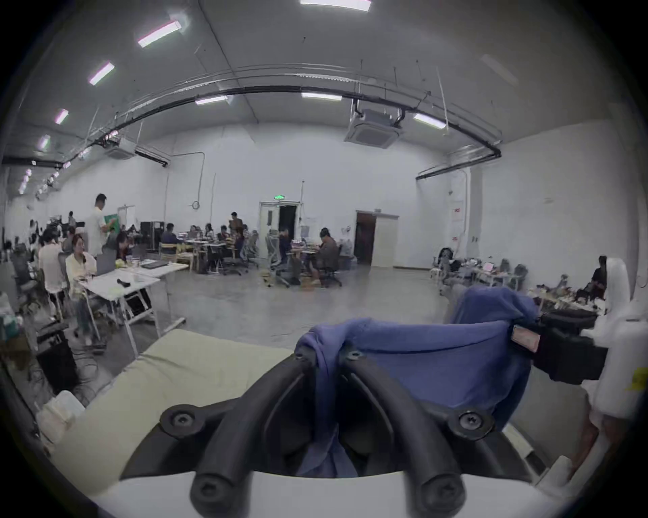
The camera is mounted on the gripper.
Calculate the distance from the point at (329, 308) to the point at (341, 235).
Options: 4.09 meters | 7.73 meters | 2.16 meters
4.09 meters
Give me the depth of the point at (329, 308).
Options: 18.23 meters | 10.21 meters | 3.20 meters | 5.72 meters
3.20 meters
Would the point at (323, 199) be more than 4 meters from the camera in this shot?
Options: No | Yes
Yes
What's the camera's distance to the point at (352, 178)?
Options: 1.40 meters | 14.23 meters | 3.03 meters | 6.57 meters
6.57 meters
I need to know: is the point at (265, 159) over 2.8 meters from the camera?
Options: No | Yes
Yes
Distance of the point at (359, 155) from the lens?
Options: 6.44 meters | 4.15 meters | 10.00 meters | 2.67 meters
6.44 meters
